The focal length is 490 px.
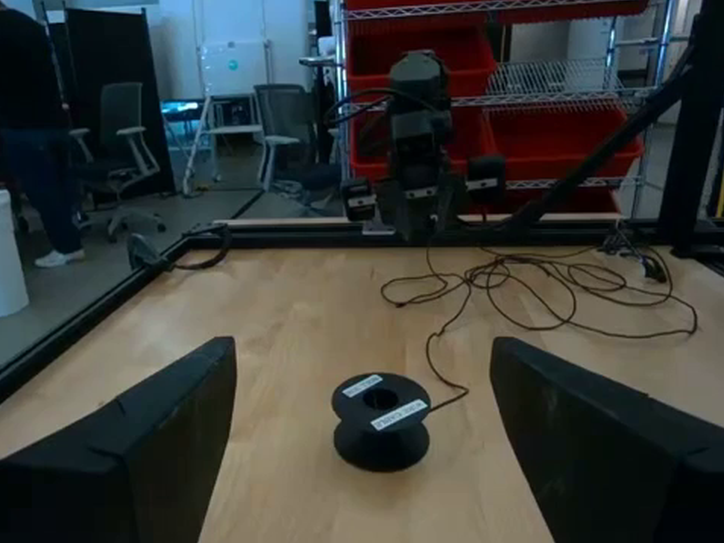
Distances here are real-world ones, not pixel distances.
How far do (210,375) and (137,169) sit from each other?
389.2cm

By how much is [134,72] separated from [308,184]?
5.914 feet

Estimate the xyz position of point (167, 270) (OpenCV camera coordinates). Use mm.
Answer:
(-282, -1, 693)

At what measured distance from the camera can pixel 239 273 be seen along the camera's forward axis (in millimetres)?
678

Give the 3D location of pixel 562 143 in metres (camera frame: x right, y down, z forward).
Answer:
(0.885, -0.570, 2.249)

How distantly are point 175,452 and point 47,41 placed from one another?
356.8 centimetres

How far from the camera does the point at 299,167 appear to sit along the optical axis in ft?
11.403

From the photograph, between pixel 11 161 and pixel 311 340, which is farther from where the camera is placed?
pixel 11 161

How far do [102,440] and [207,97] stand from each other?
205.36 inches

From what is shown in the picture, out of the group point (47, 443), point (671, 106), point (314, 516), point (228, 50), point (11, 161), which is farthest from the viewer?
point (228, 50)

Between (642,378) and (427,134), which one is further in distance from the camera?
(427,134)

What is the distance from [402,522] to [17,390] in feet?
1.182

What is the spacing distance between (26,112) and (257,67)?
250.6 centimetres

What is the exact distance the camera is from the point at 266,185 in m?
3.451

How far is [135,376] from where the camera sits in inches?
17.13

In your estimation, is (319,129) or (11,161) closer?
(11,161)

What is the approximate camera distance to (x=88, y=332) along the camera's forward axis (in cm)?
51.8

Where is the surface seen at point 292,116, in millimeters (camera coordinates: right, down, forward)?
(-497, -1096, 3444)

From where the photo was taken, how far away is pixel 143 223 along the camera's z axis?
361.3cm

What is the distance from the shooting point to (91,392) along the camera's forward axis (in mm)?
415

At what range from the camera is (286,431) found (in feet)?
1.196

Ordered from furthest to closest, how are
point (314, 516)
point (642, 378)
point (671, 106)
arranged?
1. point (671, 106)
2. point (642, 378)
3. point (314, 516)

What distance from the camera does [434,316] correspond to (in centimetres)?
53.7
